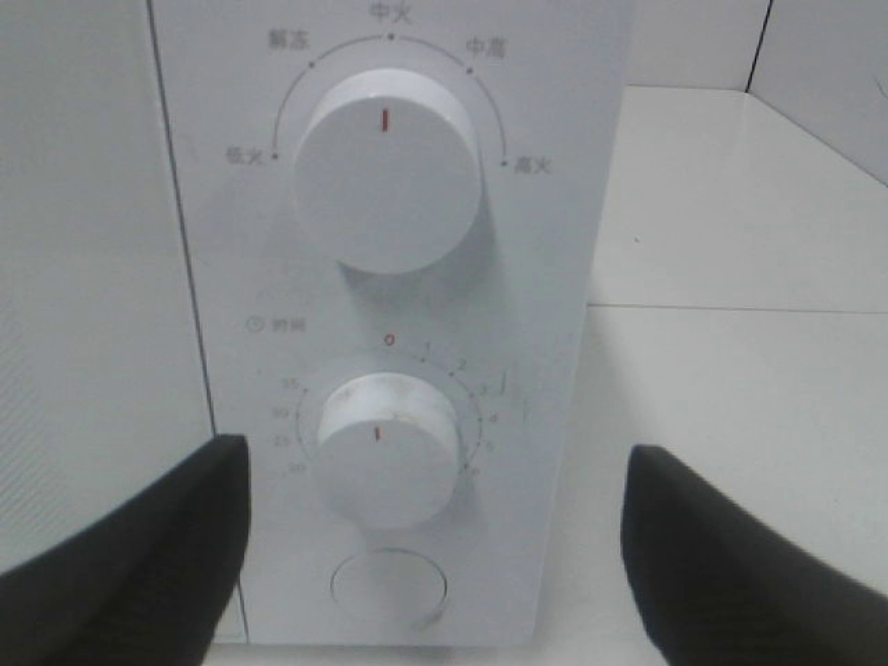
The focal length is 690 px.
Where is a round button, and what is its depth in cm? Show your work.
Location: (390, 587)
Edges: (330, 588), (444, 588)
Size in the image = 444 - 330 = 114 px
Actual size ≈ 3.2 cm
Distance from the camera = focal length * actual size / size in the image = 690 * 3.2 / 114 = 19.4 cm
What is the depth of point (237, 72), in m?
0.128
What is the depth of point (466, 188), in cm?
12.5
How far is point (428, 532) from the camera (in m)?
0.184
